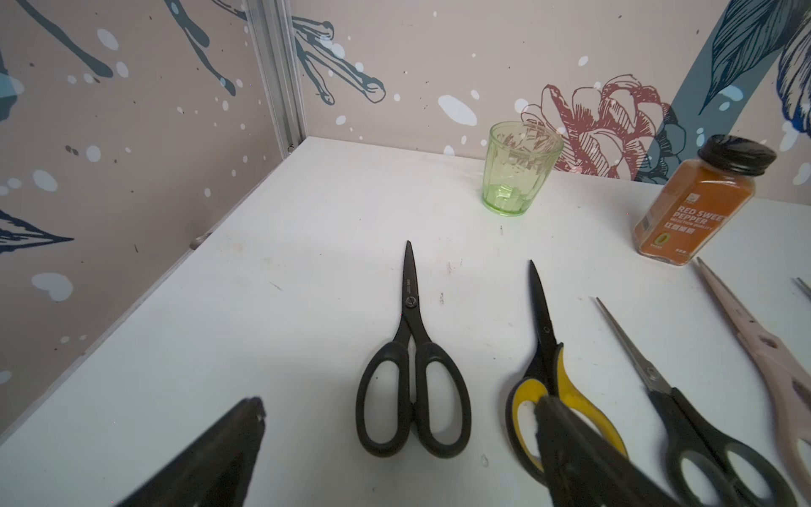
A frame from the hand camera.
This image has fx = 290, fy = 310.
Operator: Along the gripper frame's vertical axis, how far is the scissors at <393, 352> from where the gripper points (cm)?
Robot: 6.6 cm down.
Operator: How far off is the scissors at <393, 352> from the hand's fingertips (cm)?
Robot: 10.9 cm.
